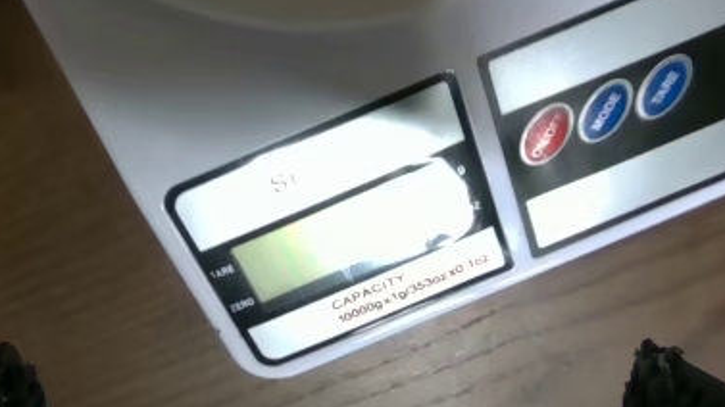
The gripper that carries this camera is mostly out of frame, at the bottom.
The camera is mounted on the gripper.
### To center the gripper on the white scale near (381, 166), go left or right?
Measured against the claw, the white scale near (381, 166) lies right.

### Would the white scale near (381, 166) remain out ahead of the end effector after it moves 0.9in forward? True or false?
true

